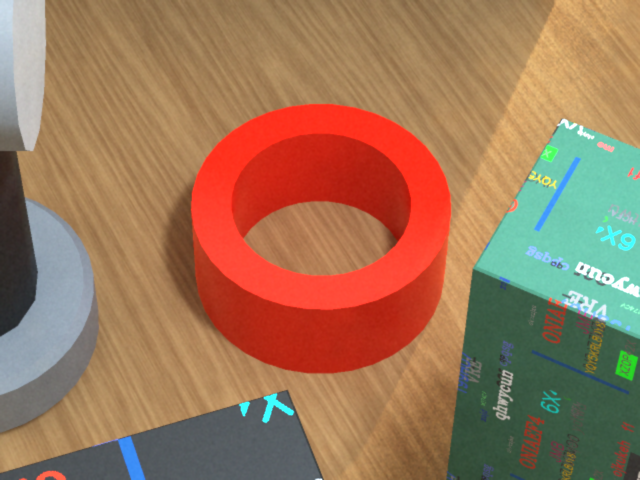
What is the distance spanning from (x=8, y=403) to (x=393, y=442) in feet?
0.521

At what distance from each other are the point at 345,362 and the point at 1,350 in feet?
0.472

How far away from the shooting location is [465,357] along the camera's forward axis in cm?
65.1

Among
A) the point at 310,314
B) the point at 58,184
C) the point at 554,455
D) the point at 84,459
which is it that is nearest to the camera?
the point at 84,459

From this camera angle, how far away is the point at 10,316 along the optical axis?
800 millimetres

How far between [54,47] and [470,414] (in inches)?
14.12

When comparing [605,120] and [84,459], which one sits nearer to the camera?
[84,459]

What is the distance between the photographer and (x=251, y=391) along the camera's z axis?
831 millimetres

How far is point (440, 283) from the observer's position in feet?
2.780

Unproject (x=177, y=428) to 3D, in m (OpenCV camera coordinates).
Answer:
(-0.045, 0.060, 0.624)

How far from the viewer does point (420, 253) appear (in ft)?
2.677

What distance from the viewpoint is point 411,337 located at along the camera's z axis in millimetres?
844

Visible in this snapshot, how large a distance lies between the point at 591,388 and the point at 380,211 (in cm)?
26.6

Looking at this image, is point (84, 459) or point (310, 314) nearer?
point (84, 459)

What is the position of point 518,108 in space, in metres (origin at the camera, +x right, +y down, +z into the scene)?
(0.093, -0.062, 0.927)

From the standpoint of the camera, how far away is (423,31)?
0.955 meters

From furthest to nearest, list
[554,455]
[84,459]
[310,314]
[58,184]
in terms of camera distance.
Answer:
[58,184]
[310,314]
[554,455]
[84,459]

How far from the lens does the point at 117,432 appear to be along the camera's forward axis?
819 millimetres

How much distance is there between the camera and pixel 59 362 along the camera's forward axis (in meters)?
0.804

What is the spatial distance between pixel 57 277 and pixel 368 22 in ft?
0.740

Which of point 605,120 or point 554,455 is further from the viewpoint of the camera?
point 605,120

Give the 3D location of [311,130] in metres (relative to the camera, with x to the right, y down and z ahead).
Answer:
(-0.004, -0.047, 0.855)

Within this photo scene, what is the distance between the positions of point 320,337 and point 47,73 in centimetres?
21.4
